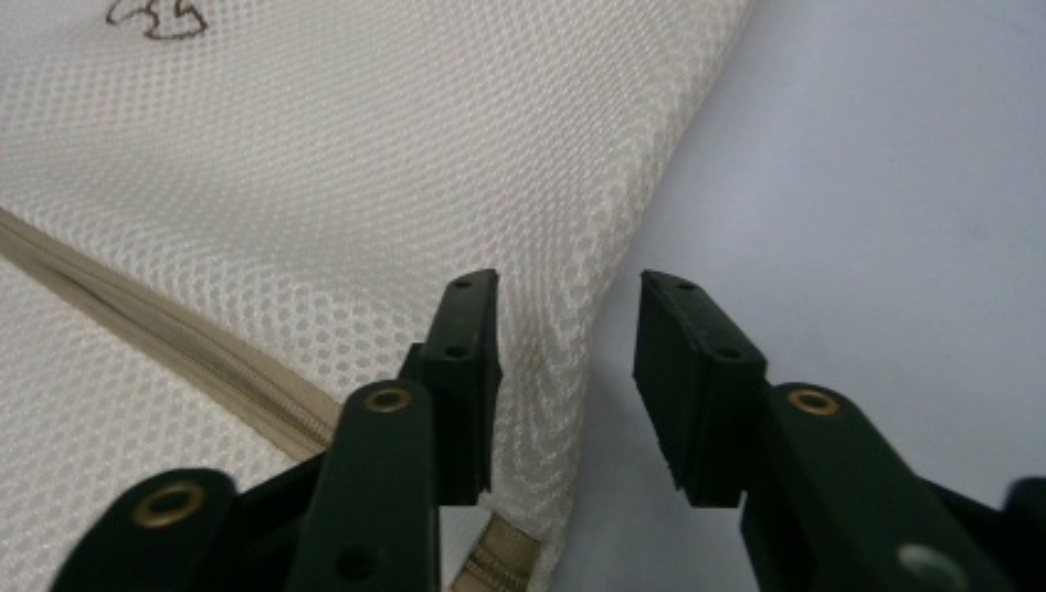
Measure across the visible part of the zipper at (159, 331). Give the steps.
True size ~ 1.3 cm
Edge pixels: (146, 351), (179, 304)
Size in pixels = sqrt((179 - 146)**2 + (351 - 304)**2) = 57 px
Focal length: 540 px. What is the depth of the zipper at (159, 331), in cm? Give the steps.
Depth = focal length * true size / size in pixels = 540 * 1.3 / 57 = 12.3 cm
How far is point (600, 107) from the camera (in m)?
0.137
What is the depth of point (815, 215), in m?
0.135
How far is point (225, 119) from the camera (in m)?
0.164
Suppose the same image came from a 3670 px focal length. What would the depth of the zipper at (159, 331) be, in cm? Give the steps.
Depth = focal length * true size / size in pixels = 3670 * 1.3 / 57 = 83.7 cm
